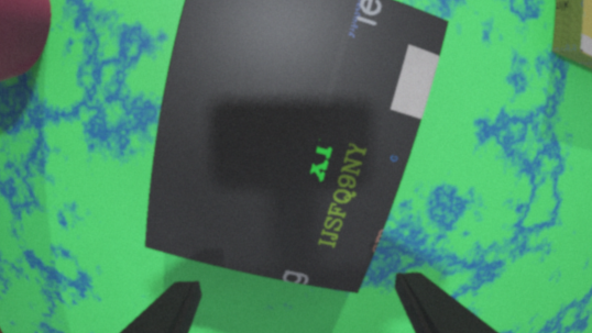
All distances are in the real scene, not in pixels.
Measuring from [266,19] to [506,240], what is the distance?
0.19 metres

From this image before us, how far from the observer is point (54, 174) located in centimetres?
16.3

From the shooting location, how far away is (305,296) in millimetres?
188

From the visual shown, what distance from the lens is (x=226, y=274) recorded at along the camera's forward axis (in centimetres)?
18.2

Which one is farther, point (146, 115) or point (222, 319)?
point (222, 319)

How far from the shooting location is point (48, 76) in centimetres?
14.7

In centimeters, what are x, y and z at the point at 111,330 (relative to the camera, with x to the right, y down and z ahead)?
(-13.0, 11.4, 19.5)

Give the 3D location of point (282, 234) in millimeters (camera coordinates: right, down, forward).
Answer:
(-6, 29, 141)

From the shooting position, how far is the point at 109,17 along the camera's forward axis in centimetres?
14.1

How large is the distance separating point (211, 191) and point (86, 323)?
0.17m

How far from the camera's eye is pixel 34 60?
0.14m

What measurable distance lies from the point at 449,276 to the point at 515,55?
0.14 meters

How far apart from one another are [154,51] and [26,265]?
17.7cm

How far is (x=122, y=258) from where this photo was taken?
17.9cm

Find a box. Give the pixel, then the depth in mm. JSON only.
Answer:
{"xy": [287, 124], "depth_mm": 129}

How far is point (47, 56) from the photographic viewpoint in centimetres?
14.4
